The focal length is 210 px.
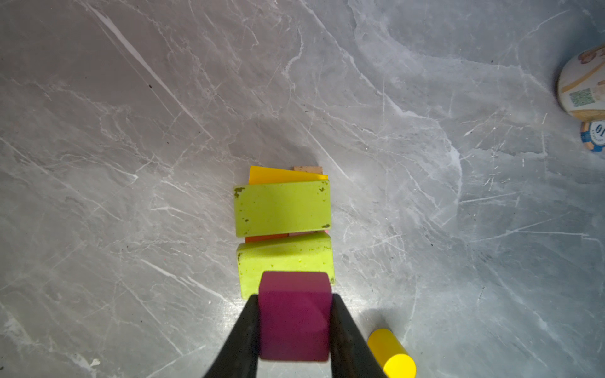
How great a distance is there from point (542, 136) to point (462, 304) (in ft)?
0.590

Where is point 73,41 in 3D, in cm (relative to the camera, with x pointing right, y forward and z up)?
(-17.8, 17.0, 10.8)

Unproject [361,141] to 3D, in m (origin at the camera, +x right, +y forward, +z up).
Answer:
(0.062, 0.197, 0.038)

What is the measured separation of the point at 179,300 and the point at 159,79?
178mm

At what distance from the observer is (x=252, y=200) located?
130 mm

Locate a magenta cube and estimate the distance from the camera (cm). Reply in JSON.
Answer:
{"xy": [295, 314], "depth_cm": 8.5}

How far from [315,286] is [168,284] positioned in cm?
15.8

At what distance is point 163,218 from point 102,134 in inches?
3.18

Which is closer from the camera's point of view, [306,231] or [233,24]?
[306,231]

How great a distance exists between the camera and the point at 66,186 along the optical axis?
0.174 m

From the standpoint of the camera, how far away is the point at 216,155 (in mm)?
185

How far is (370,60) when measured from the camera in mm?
195

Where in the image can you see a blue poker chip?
(594, 135)

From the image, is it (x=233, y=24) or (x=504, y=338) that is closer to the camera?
(x=233, y=24)

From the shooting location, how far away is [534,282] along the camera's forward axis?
0.222 meters

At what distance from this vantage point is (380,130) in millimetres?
199

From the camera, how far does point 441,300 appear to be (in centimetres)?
21.2

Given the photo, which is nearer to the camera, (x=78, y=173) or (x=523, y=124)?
(x=78, y=173)

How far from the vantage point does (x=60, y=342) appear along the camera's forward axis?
0.178 m
